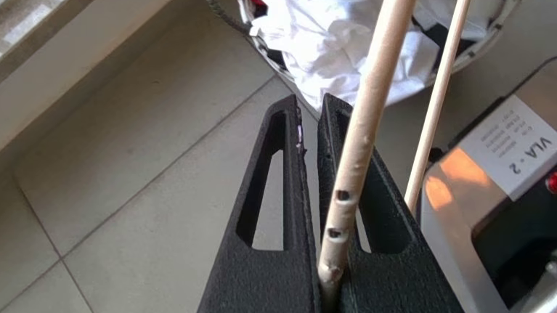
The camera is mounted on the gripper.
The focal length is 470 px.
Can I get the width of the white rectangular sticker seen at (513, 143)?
approximately 9.9 cm
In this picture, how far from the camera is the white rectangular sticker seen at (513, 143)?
approximately 61.1 cm
